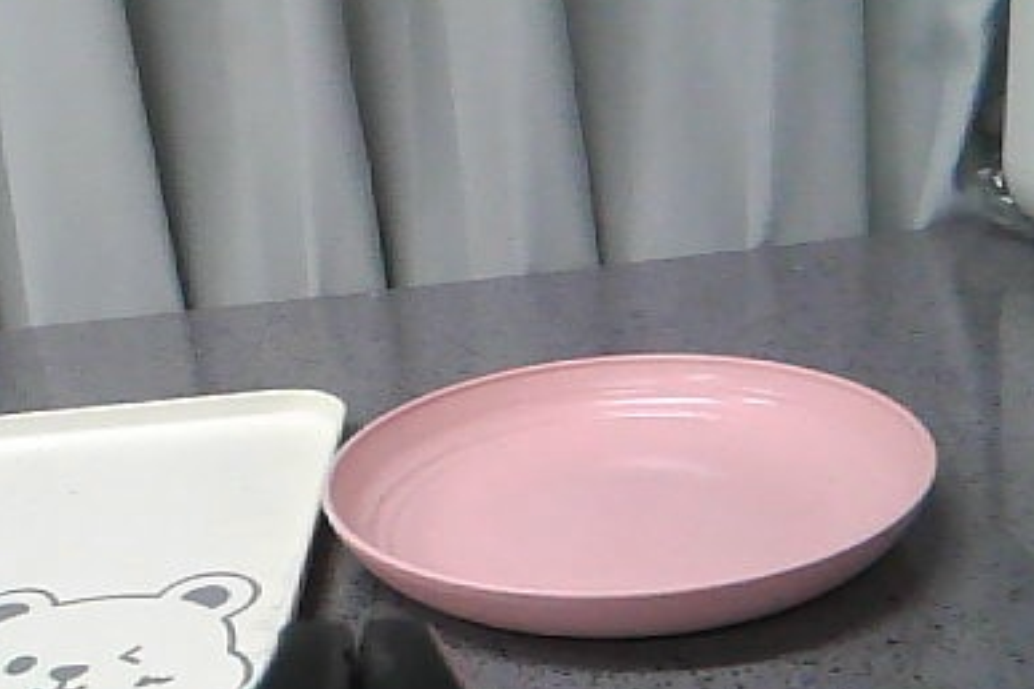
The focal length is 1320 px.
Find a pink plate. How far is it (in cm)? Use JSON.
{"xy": [629, 495], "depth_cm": 46.5}
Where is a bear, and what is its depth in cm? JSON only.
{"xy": [41, 663], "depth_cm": 41.1}
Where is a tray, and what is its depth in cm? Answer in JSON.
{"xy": [33, 588], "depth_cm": 46.3}
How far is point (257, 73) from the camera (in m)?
0.78
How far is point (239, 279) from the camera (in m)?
0.82
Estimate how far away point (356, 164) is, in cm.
78.5
